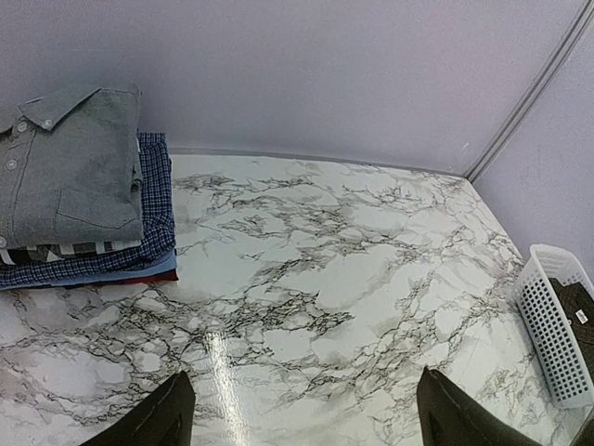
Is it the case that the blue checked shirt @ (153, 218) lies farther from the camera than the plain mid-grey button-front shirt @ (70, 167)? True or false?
true
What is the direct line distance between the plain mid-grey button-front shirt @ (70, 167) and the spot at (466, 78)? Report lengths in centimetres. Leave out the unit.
71.6
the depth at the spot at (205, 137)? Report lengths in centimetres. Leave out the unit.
52.0
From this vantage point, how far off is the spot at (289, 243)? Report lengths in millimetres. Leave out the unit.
446
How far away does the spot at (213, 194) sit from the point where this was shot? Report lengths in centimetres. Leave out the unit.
45.9
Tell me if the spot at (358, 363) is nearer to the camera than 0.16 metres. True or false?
false
